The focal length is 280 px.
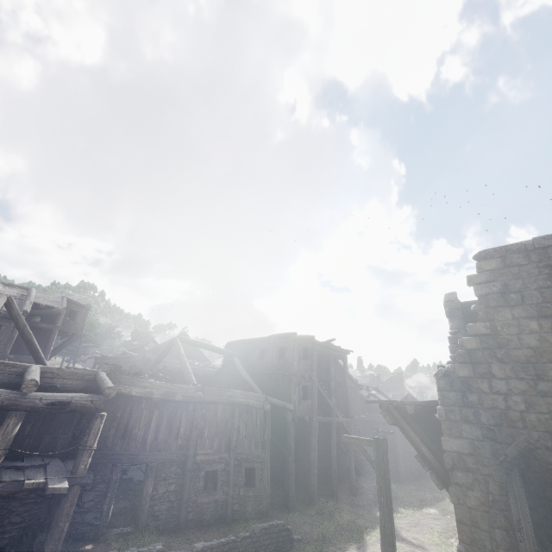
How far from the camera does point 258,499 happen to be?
14.9 meters

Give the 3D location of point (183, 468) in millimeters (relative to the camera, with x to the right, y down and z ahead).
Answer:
(-4320, 8981, 12859)

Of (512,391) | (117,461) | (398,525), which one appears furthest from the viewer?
(398,525)

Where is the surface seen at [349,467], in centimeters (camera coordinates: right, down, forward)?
(572, 1489, 2142)

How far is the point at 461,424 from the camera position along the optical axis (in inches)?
322

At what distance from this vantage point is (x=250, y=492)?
14.7 meters

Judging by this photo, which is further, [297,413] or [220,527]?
[297,413]

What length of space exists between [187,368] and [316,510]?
11.6 m

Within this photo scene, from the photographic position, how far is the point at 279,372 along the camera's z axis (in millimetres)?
20750

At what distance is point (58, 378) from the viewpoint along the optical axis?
10.8 meters

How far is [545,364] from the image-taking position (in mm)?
7461

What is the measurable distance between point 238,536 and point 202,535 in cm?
199

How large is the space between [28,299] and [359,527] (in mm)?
28103

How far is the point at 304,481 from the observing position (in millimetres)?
20453

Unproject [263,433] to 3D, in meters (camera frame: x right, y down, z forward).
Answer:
(-0.73, 9.25, 16.22)

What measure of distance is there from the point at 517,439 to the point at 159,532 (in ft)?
43.8

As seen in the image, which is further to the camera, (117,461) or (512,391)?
(117,461)

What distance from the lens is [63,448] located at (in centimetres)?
1035

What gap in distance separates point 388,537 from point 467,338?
19.6 feet

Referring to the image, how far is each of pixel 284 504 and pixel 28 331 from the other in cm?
1751

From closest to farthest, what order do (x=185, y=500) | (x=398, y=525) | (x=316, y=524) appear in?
(x=185, y=500)
(x=316, y=524)
(x=398, y=525)

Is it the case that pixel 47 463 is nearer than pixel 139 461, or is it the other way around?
pixel 47 463

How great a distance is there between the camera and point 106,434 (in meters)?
11.3
